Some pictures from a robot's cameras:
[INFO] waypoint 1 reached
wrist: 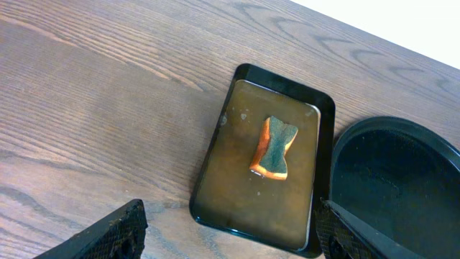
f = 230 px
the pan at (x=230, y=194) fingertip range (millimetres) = 251
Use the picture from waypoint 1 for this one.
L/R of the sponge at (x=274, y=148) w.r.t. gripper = right
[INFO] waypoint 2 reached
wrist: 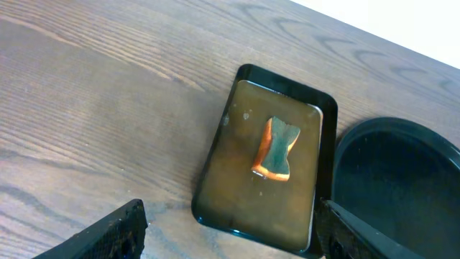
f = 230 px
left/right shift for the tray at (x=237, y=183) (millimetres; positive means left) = -9
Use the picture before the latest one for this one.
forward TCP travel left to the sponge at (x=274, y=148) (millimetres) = 237
